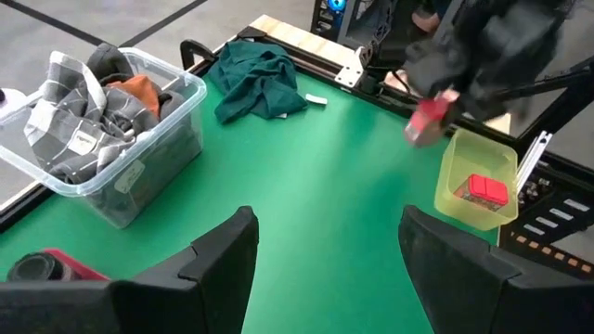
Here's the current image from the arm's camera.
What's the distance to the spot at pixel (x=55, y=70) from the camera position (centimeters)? 41.6 centimeters
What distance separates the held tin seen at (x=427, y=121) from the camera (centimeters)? 50.8 centimeters
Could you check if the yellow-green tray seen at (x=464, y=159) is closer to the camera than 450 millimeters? no
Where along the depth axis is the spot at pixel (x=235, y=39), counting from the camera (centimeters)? 80.3 centimeters
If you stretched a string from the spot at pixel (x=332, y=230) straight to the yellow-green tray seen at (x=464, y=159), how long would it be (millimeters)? 357 millimeters
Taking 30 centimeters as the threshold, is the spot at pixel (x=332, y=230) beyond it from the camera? yes
